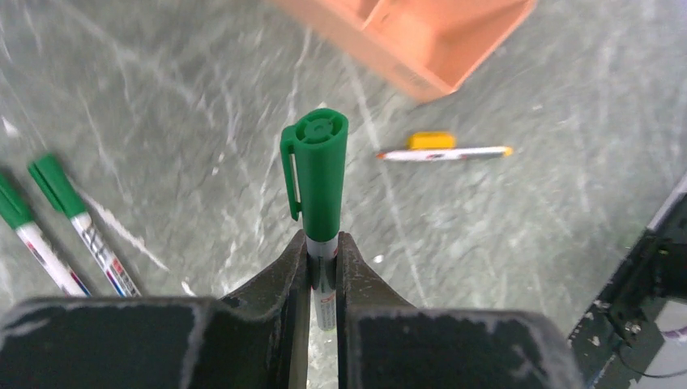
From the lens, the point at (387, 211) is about 293 millimeters away.
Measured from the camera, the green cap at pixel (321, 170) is 78 millimeters away.
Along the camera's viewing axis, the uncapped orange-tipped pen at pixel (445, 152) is 301 millimeters out.
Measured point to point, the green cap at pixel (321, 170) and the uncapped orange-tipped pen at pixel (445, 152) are 245 millimeters apart.
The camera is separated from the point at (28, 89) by 209 millimeters.
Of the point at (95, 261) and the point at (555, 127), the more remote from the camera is the point at (555, 127).
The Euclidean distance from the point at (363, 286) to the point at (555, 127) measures 355 millimeters.
